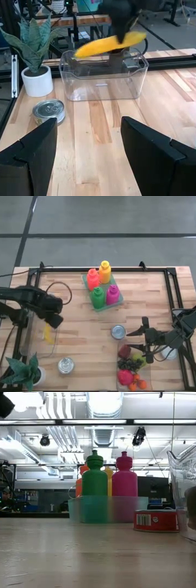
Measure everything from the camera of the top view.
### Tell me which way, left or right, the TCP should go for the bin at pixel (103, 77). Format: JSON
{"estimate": "right"}

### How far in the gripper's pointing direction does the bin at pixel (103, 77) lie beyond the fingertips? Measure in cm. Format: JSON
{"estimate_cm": 38.8}

